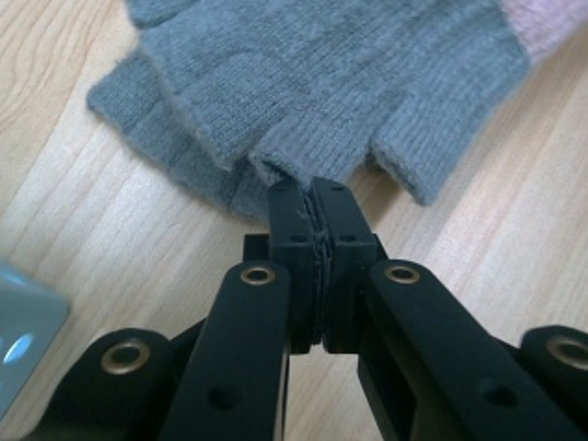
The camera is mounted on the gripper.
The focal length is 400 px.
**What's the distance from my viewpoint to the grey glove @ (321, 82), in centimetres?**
13.9 cm

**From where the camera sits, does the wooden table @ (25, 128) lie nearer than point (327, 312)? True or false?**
False

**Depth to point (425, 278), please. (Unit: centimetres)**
7.7 cm

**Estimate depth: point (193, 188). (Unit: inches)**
5.6 in

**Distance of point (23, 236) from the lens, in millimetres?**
139 mm

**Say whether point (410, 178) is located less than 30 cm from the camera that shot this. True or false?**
True

